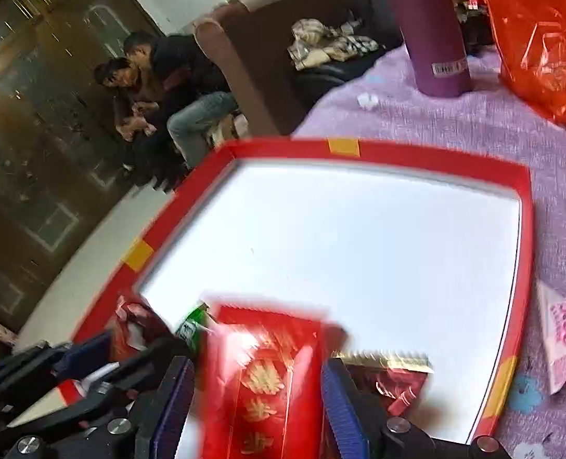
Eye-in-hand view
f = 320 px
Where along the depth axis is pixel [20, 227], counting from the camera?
Around 213 centimetres.
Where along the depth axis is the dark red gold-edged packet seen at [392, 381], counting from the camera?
Around 12 centimetres.
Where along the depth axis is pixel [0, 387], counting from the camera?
Around 10 centimetres.
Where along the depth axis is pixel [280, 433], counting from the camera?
Around 11 centimetres.
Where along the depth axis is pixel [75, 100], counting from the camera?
Around 226 centimetres.
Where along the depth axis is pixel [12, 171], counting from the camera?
Around 200 centimetres.
